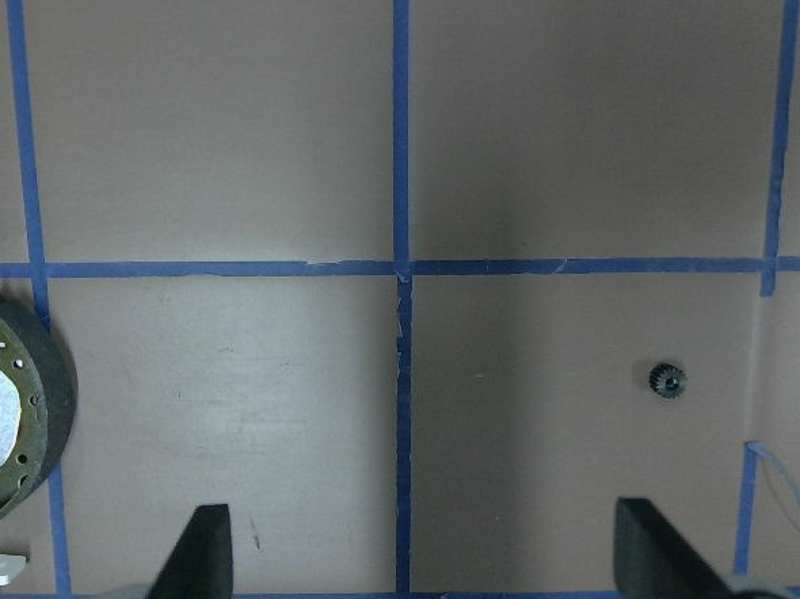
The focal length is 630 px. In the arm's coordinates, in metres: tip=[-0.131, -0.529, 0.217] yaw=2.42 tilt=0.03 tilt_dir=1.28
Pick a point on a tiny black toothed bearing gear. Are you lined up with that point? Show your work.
Tiny black toothed bearing gear: at (669, 381)
Spot straight below the gripper: (386, 321)
Offset right in the image ≈ 0.191 m
Offset up in the image ≈ -0.044 m
Image right, in the arm's axes = (cos(yaw), sin(yaw)) = (cos(2.42), sin(2.42)) = (-0.751, 0.661)
Image up, in the arm's axes = (-sin(yaw), cos(yaw)) = (-0.661, -0.751)
Move = offset right · image right + offset up · image up = 0.191 · (-0.751, 0.661) + (-0.044) · (-0.661, -0.751) = (-0.114, 0.159) m
Goal = tip + move = (-0.131, -0.529) + (-0.114, 0.159) = (-0.245, -0.370) m
Distance to move = √((-0.114)² + 0.159²) = 0.196 m
Lined up (within 0.02 m)? 0.196 ≥ 0.02, so no
